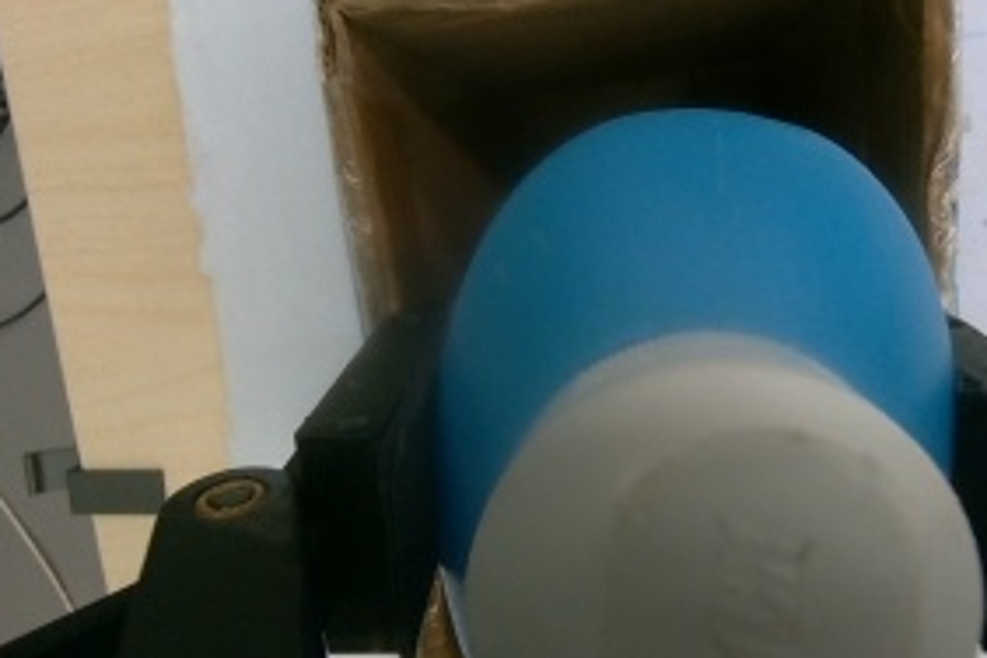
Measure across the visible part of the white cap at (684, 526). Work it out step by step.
Physical span ≈ 3.8 cm
Endpoints: (481, 526), (967, 526)
Apparent span = 967 - 481 = 486 px
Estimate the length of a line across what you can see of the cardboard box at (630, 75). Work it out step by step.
Physical span ≈ 9.9 cm
Endpoints: (330, 100), (951, 50)
Apparent span = √((951 - 330)² + (100 - 50)²) = 623 px
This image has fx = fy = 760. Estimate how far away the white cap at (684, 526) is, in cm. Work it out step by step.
Depth = focal length × physical span / apparent span = 760 × 3.8 / 486 = 5.9 cm
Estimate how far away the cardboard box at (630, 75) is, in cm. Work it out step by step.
Depth = focal length × physical span / apparent span = 760 × 9.9 / 623 = 12.1 cm
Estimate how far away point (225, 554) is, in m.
0.061
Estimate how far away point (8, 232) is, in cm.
101.7
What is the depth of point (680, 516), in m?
0.057
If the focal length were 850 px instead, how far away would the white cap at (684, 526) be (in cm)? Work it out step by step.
Depth = focal length × physical span / apparent span = 850 × 3.8 / 486 = 6.6 cm
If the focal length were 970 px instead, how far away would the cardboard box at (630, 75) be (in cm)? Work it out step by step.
Depth = focal length × physical span / apparent span = 970 × 9.9 / 623 = 15.4 cm
